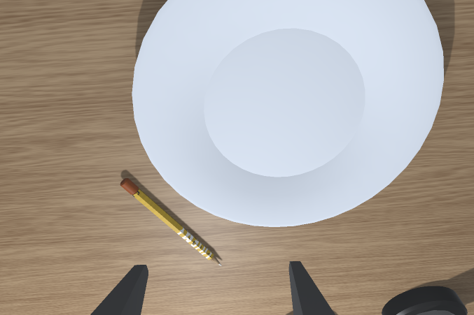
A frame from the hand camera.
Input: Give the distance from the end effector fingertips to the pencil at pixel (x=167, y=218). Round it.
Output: 15 cm
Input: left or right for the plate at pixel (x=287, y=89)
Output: right
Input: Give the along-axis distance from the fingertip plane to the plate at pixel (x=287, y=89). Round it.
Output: 11 cm
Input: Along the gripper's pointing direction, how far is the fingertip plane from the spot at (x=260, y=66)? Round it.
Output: 11 cm
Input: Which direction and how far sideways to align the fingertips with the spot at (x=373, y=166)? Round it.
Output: right 10 cm
